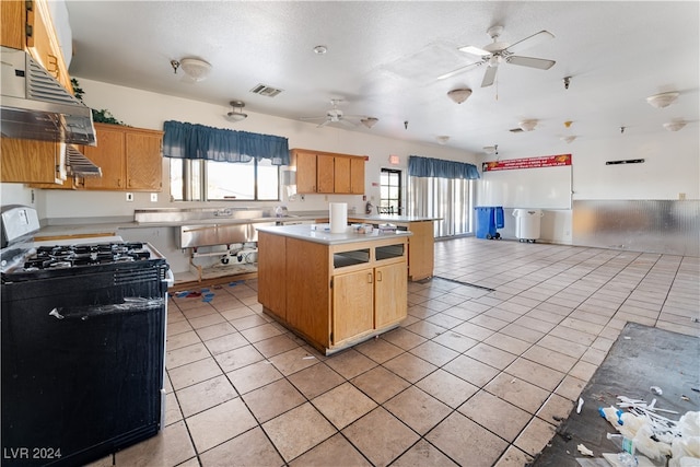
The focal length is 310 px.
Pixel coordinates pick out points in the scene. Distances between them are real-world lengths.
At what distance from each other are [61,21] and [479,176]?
1010cm

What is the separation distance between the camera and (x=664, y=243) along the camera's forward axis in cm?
705

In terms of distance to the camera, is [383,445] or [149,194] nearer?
[383,445]

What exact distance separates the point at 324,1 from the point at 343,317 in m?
2.48

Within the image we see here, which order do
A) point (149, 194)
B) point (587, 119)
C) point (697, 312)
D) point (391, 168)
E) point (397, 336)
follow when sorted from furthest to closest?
point (391, 168) > point (587, 119) > point (149, 194) > point (697, 312) > point (397, 336)

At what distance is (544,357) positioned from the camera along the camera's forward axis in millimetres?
2465

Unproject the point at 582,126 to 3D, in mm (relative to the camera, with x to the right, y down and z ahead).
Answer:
(4872, -2247, 6465)

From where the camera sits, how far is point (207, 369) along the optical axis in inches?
90.3

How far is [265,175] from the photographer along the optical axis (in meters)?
5.62

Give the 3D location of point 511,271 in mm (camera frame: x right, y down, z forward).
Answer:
(2775, 658, 5305)

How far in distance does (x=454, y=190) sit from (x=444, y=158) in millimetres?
1146

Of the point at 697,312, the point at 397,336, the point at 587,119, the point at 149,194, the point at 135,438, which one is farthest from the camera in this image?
the point at 587,119

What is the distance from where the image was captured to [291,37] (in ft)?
9.57

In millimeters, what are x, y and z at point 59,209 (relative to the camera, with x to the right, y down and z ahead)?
(-3621, -300, 3846)

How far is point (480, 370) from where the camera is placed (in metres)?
2.29

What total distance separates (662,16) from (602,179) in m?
6.50

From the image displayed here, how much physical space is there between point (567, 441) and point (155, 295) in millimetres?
2279

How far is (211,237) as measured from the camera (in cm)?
441

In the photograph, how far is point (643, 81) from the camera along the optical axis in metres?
3.98

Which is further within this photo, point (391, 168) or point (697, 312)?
point (391, 168)

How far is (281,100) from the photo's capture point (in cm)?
470

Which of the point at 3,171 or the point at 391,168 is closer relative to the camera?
the point at 3,171

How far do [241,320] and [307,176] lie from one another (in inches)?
128
